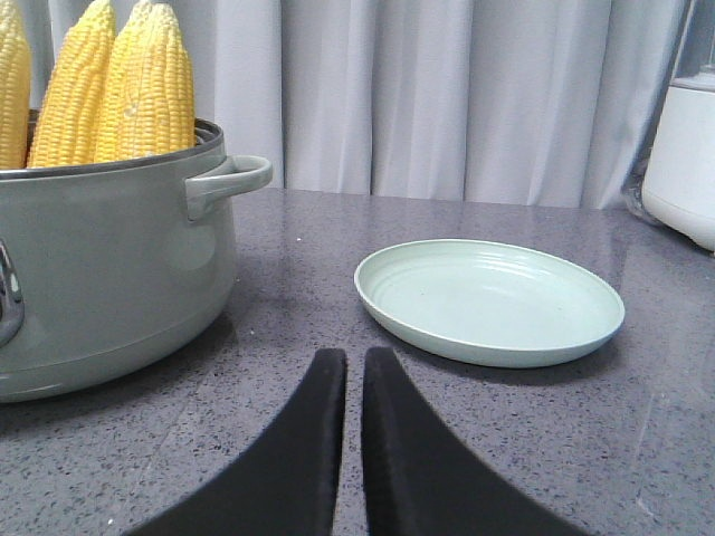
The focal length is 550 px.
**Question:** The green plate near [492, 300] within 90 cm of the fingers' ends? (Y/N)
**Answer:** Y

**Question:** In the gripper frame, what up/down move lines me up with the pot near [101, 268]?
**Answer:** 3.9 cm down

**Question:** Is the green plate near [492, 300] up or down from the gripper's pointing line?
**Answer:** down

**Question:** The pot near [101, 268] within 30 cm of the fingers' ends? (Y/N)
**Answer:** Y

